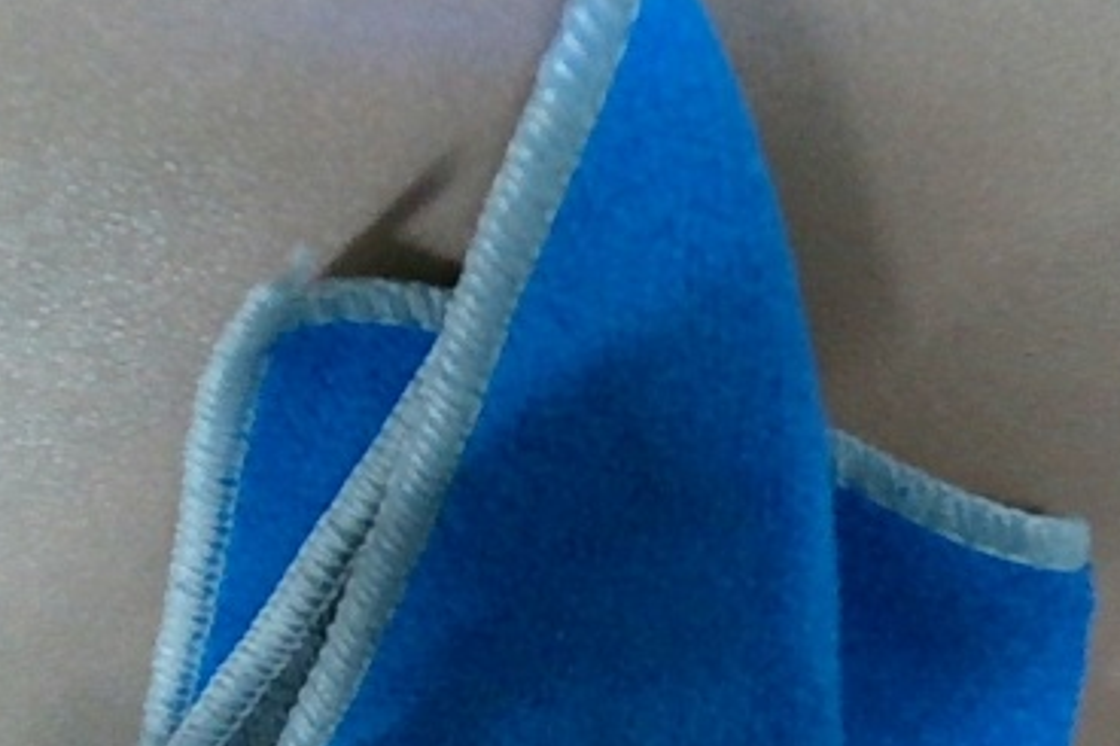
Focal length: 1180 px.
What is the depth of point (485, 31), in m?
0.121
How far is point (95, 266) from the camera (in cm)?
13.5
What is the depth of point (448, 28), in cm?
12.1
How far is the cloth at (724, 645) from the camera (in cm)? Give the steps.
True size: about 11.1 cm
Edge pixels: (186, 495), (1065, 741)
Size in the image = sqrt((1065 - 186)^2 + (741 - 495)^2) = 913 px
Distance = focal length * true size / size in the image = 1180 * 11.1 / 913 = 14.3 cm
